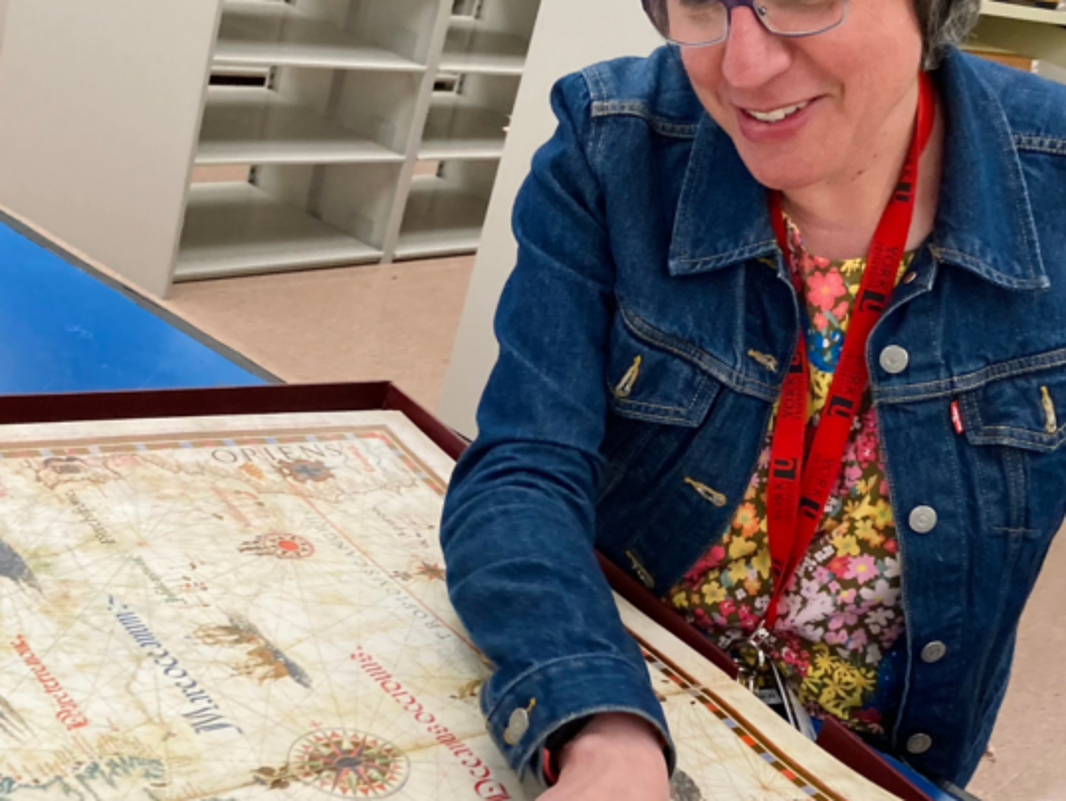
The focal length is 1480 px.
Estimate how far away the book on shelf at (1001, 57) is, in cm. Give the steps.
Endpoints: (966, 48), (1038, 67)
Real size ≈ 16.6 cm
Size in the image = √((1038 - 966)² + (67 - 48)²) = 74 px
Distance = focal length · real size / size in the image = 1480 · 16.6 / 74 = 332.0 cm
